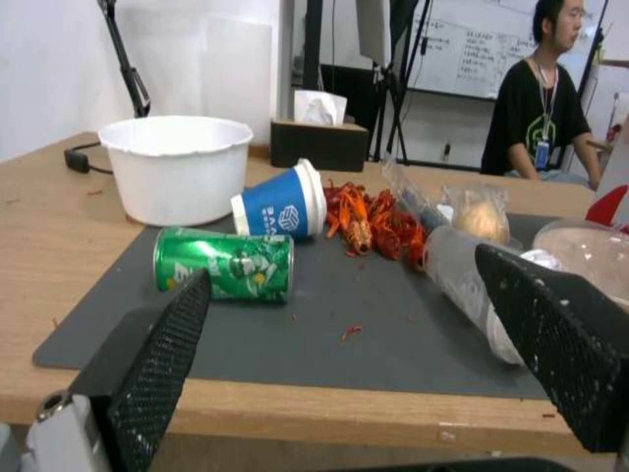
depth order the spot at pixel (60, 241) vs the spot at pixel (327, 61) - farther: the spot at pixel (327, 61)
real distance the spot at pixel (214, 141) to the spot at pixel (456, 219): 44.0 cm
true distance the spot at pixel (327, 61) to the spot at pixel (56, 354): 260.1 cm
straight-line distance the spot at pixel (29, 302) to the spot at pixel (60, 241): 11.4 cm
range to the spot at pixel (470, 265): 33.4 cm
